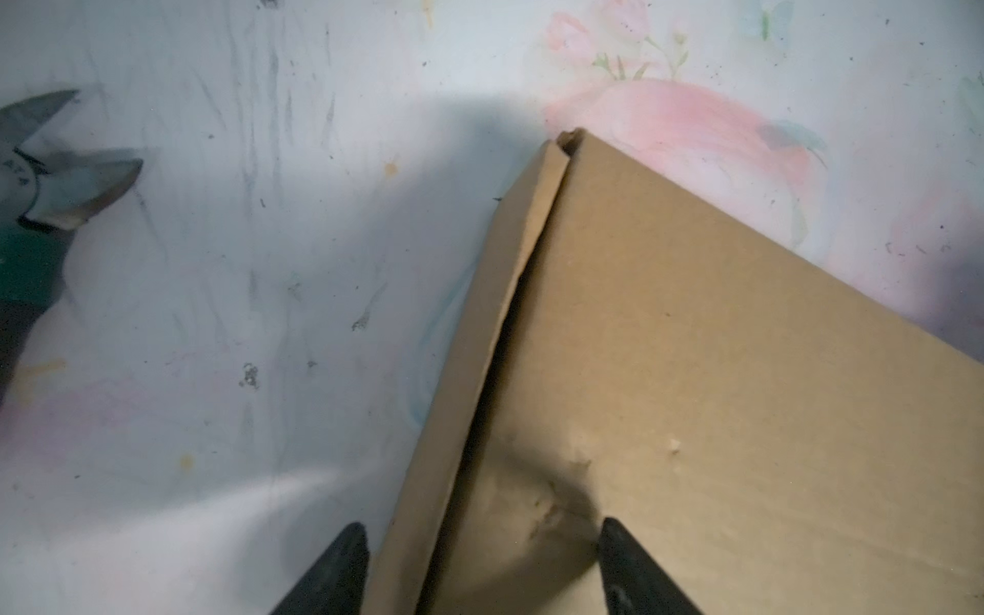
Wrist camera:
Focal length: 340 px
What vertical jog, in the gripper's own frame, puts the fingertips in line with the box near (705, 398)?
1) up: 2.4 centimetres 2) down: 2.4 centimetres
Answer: 1) up: 2.4 centimetres
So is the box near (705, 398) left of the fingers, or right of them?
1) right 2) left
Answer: 1) right
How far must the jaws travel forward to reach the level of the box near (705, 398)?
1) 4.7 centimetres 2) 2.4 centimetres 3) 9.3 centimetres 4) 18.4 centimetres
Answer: 2) 2.4 centimetres
